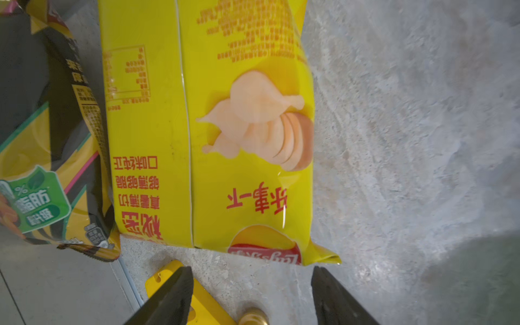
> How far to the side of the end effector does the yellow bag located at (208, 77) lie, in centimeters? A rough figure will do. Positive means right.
-2
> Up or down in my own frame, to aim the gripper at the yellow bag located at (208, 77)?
up
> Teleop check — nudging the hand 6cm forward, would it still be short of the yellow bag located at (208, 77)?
No
